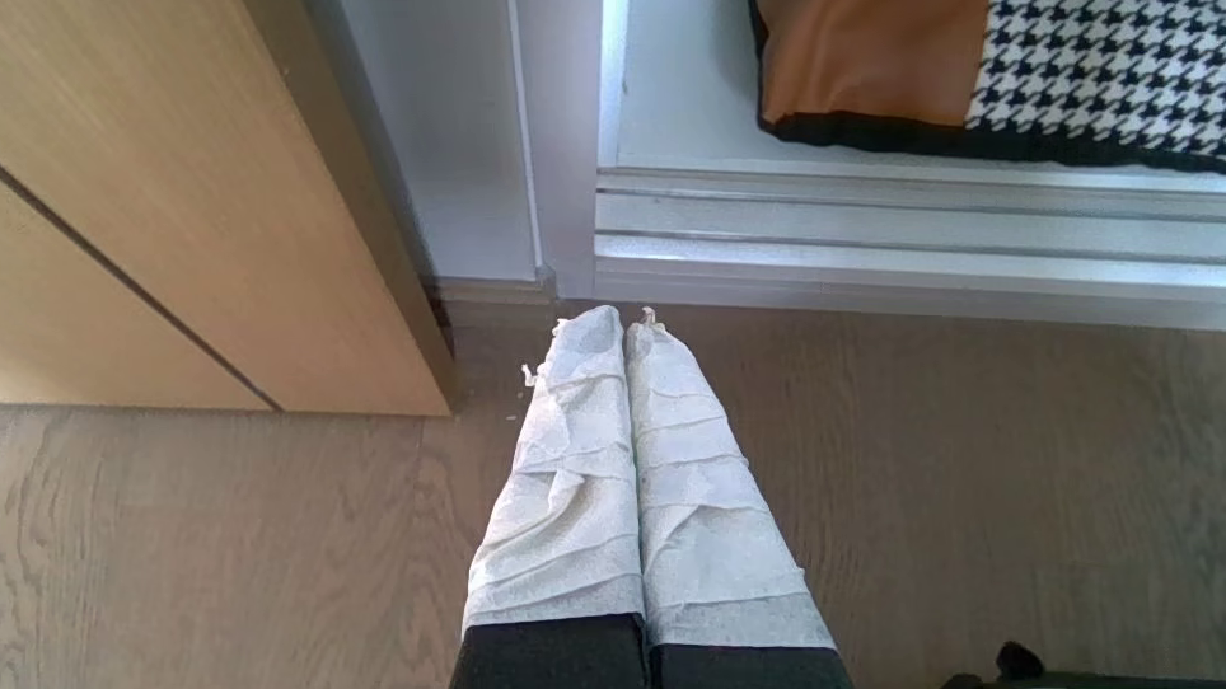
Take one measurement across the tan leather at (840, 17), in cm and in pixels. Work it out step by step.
Physical size ~ 17.2 cm
Edge pixels: (762, 17), (986, 17)
Size in the image = 986 - 762 = 224 px
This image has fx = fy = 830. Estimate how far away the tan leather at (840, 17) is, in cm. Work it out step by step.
Depth = focal length * physical size / size in the image = 830 * 17.2 / 224 = 63.7 cm
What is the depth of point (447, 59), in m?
0.462
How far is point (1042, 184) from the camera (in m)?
0.739
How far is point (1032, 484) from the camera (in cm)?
73.2
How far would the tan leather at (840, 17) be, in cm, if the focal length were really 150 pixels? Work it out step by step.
Depth = focal length * physical size / size in the image = 150 * 17.2 / 224 = 11.5 cm
